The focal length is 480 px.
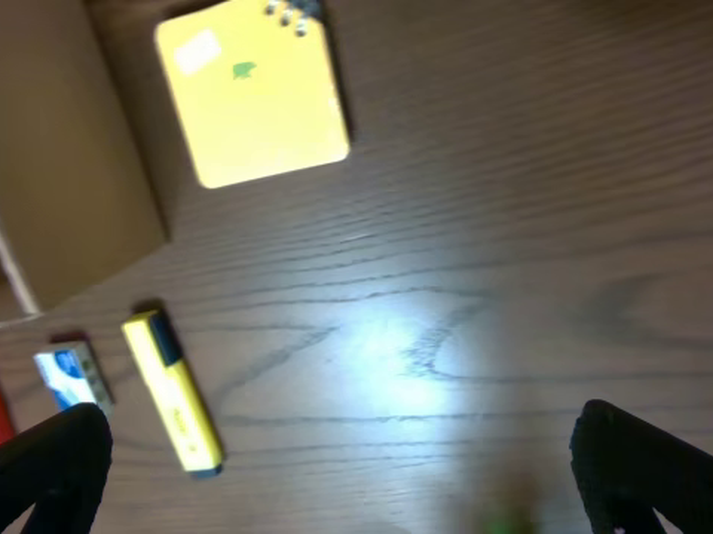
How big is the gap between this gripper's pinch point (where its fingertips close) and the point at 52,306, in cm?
14.1

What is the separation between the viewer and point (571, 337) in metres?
0.25

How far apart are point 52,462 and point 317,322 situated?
7.76 inches

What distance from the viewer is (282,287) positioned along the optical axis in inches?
10.52

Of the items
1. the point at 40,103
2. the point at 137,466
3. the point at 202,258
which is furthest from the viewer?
the point at 137,466

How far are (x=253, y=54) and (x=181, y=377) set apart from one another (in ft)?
0.62

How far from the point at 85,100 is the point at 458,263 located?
0.642ft

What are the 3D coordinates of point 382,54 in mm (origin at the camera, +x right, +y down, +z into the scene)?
(12, -98, 220)

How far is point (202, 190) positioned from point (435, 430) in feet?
0.62

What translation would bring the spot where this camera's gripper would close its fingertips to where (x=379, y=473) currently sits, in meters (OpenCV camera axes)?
(0.018, 0.094, 0.206)

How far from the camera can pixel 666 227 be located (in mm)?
227

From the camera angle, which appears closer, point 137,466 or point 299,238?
point 299,238

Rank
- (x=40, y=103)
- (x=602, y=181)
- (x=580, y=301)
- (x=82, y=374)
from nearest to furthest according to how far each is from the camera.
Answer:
(x=40, y=103) → (x=602, y=181) → (x=580, y=301) → (x=82, y=374)

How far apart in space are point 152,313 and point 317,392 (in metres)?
0.11

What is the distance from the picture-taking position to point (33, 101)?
7.38 inches

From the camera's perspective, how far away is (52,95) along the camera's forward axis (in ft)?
0.65

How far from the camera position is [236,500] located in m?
0.33

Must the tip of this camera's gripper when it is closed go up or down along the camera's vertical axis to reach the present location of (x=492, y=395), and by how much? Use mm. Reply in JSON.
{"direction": "down", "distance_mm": 37}

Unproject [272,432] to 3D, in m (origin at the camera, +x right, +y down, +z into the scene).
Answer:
(-0.053, 0.105, 0.303)

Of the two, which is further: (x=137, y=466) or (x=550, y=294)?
(x=137, y=466)

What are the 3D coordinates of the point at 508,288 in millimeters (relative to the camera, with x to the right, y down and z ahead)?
(77, 11, 248)

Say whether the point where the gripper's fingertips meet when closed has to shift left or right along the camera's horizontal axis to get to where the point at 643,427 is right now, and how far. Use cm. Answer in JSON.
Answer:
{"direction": "right", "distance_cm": 5.1}

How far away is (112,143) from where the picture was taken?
0.757ft

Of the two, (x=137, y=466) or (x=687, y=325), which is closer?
(x=687, y=325)

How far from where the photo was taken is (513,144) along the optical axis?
0.23 m

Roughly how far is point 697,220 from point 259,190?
209mm

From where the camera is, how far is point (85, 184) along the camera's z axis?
208 mm
